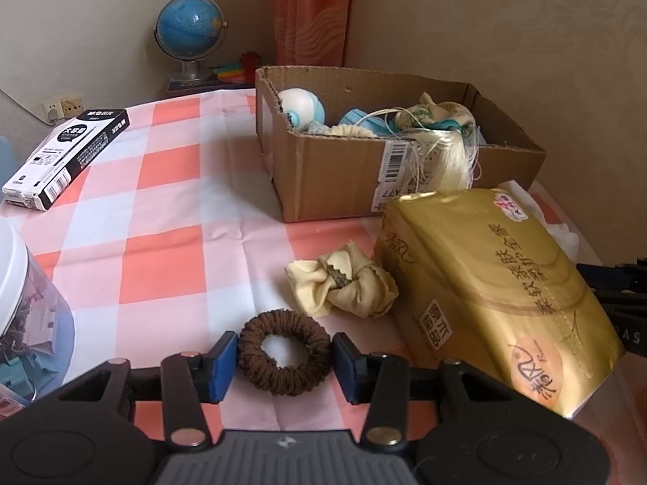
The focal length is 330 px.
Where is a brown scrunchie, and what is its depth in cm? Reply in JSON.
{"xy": [290, 380], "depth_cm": 13.8}
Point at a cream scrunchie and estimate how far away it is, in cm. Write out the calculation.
Position in the image: (345, 279)
Edge pixels: (298, 303), (384, 270)
Span in pixels = sqrt((384 - 298)^2 + (303 - 270)^2) = 92 px
Real span ≈ 4.8 cm
Depth = focal length * real span / span in pixels = 330 * 4.8 / 92 = 17.2 cm
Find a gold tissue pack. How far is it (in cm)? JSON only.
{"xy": [491, 294], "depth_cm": 11.8}
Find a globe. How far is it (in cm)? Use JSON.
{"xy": [191, 26], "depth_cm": 73.7}
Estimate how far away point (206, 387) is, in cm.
9.8
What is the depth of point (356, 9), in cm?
61.2
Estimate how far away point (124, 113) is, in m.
0.31
